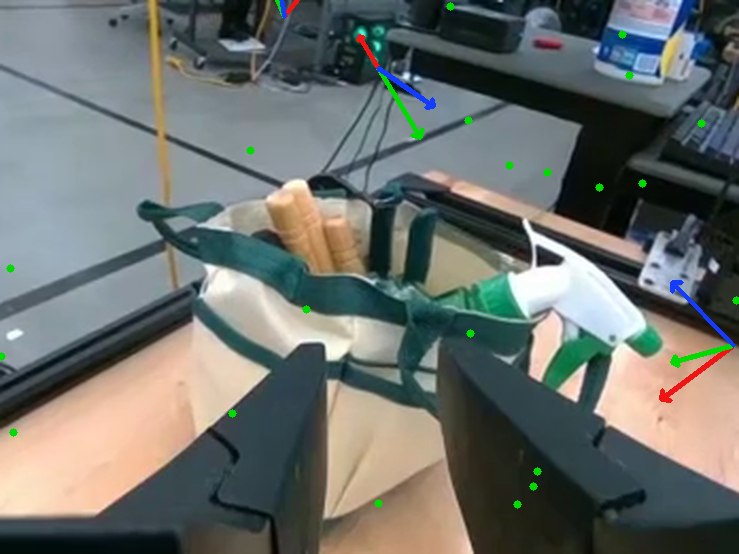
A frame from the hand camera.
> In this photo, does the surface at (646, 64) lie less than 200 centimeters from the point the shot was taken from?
Yes
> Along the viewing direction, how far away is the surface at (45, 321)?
180.8 centimeters
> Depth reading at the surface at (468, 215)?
81.5 centimeters
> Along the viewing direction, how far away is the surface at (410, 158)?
347.1 centimeters
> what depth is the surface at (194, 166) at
296.5 centimeters
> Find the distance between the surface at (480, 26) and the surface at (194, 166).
210.9 centimeters
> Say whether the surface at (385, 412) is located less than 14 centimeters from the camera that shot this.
No
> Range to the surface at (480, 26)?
108.5 centimeters
